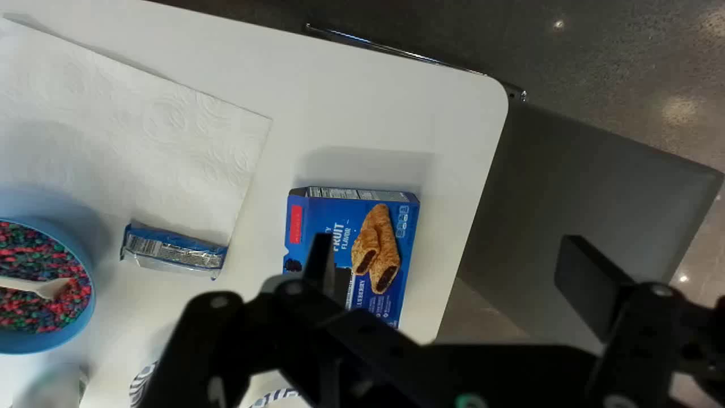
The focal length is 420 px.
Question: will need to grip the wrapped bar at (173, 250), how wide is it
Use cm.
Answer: Somewhere near 4.7 cm.

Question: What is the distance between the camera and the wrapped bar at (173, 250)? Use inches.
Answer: Roughly 20.4 in from the viewpoint.

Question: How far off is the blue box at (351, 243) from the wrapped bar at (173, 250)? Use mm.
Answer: Close to 223 mm.

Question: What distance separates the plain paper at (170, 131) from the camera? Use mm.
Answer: The plain paper at (170, 131) sits about 483 mm away.

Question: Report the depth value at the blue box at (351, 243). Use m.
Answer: Roughly 0.535 m from the viewpoint.

